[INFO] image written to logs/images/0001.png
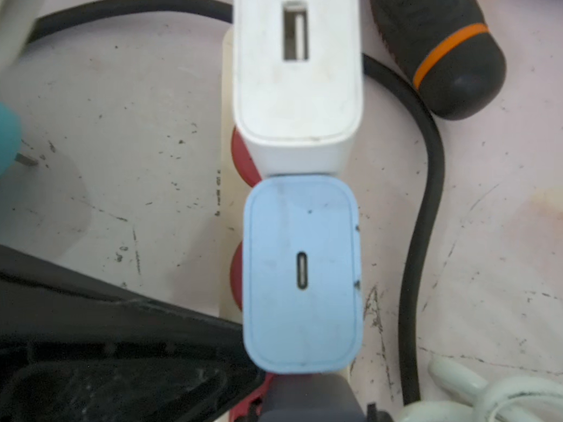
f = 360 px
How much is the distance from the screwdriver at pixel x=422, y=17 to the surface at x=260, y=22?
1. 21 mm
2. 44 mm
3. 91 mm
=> 3
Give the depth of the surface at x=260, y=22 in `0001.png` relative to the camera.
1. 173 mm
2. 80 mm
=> 2
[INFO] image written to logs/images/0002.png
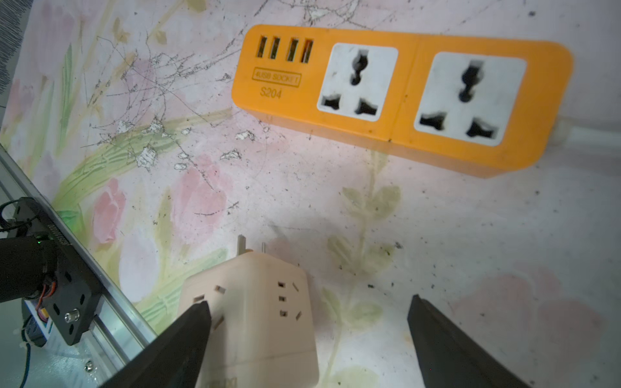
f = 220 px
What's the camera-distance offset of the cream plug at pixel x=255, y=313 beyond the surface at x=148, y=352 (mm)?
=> 24 mm
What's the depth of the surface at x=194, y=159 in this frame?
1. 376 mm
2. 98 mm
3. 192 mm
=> 3
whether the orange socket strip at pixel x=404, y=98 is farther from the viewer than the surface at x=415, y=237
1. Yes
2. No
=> 2
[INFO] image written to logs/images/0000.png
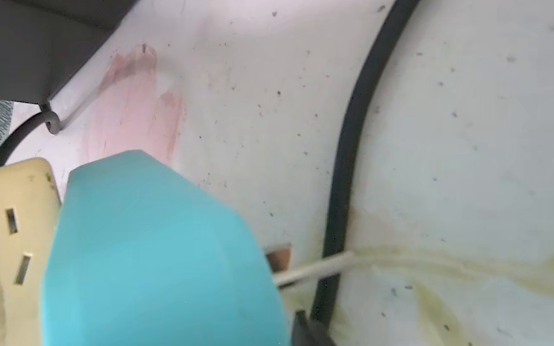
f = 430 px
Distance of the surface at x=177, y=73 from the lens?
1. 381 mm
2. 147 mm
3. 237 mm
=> 3
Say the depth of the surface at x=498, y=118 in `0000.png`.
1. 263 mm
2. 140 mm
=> 2
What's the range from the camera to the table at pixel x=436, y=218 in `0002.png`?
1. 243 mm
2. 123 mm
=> 2
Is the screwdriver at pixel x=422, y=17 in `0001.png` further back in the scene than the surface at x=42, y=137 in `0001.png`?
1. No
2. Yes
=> 1
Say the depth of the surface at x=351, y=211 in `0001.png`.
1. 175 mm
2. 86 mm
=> 2
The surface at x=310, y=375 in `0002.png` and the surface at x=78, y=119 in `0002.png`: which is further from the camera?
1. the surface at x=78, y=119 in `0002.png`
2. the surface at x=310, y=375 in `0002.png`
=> 1
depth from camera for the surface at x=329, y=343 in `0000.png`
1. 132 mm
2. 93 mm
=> 2
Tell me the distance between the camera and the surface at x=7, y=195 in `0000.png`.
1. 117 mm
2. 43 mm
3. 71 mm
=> 1
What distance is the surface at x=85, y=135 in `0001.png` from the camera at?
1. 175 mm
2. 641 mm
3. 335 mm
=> 1
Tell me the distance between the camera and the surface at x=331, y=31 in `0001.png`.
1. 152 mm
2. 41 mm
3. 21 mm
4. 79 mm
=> 4
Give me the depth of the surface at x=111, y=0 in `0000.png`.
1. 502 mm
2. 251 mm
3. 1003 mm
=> 2
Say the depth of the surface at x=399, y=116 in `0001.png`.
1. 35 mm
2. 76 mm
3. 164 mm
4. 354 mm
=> 3
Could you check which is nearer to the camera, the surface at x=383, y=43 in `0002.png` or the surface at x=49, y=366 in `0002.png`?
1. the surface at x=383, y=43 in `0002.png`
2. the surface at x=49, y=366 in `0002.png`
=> 1
